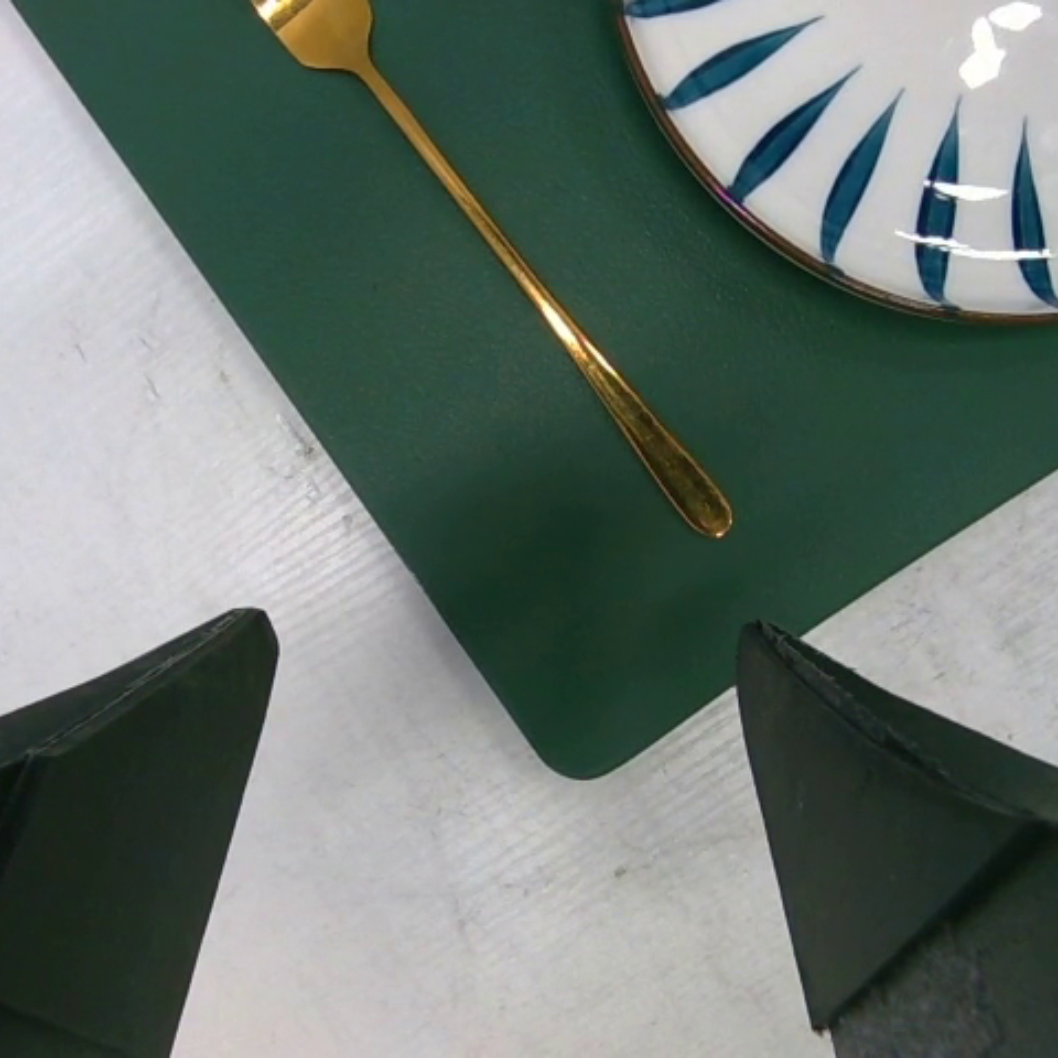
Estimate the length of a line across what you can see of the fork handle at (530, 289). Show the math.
True size ≈ 15.3 cm
Opposite edges: (353, 68), (725, 533)
Size in the image = √((725 - 353)² + (533 - 68)²) = 595 px
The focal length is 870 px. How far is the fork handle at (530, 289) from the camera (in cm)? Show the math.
Depth = focal length · true size / size in the image = 870 · 15.3 / 595 = 22.4 cm
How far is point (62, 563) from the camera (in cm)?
23.7
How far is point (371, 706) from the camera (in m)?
0.239
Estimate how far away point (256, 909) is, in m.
0.246
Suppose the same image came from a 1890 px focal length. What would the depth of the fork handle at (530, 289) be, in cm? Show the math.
Depth = focal length · true size / size in the image = 1890 · 15.3 / 595 = 48.6 cm
